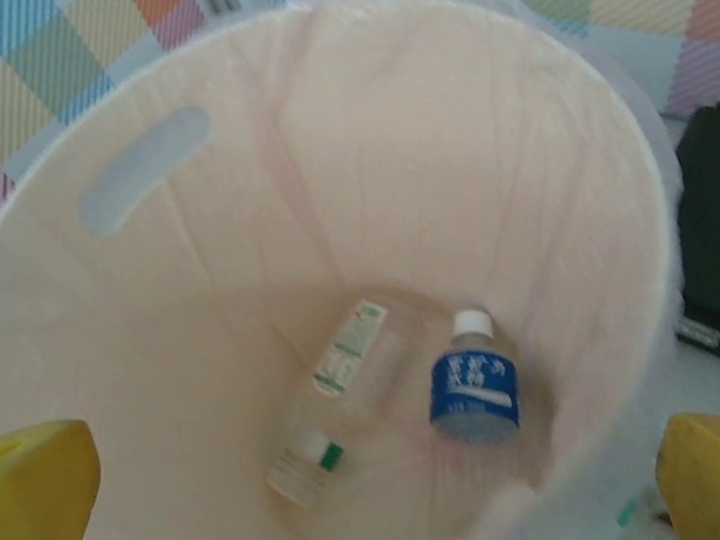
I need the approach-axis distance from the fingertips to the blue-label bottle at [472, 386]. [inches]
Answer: 9.3
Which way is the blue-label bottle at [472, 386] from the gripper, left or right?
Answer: right
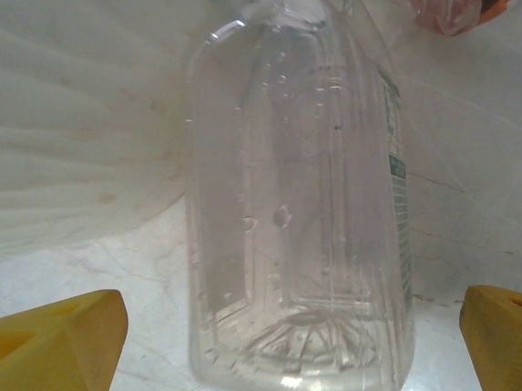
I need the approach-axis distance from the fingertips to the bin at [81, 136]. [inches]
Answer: 0.9
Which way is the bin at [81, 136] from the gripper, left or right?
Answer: left
